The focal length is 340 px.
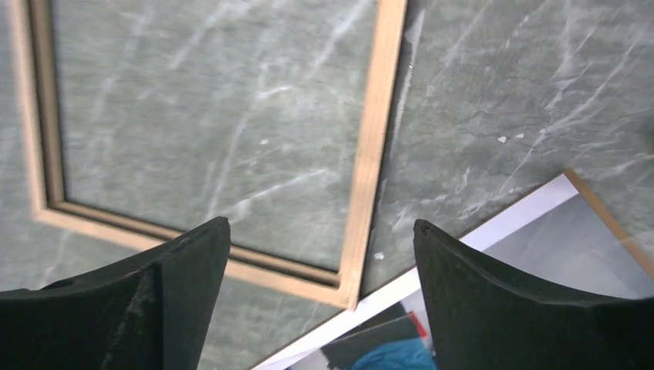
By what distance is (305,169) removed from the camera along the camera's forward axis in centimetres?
26.3

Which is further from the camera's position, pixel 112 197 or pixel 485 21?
pixel 112 197

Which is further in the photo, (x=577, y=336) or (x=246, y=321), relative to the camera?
(x=246, y=321)

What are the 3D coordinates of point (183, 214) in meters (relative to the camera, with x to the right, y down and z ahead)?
(-0.138, 0.029, 0.307)

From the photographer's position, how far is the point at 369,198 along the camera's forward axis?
23.8 cm

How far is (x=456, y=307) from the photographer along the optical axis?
9.6 cm

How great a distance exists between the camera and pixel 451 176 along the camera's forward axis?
0.767ft

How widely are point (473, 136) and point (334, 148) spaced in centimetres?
9.8

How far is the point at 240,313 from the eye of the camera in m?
0.312

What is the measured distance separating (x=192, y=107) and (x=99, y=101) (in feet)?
0.336

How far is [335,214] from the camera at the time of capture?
0.264 meters

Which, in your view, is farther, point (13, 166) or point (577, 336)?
point (13, 166)

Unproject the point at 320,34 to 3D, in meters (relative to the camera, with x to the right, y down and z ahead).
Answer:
(-0.009, -0.107, 0.239)

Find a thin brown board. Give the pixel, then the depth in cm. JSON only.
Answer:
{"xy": [613, 223], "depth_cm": 21.1}

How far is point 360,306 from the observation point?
0.272m

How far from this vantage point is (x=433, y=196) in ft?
0.788

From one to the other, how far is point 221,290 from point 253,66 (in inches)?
7.99

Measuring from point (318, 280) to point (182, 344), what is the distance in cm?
17.2
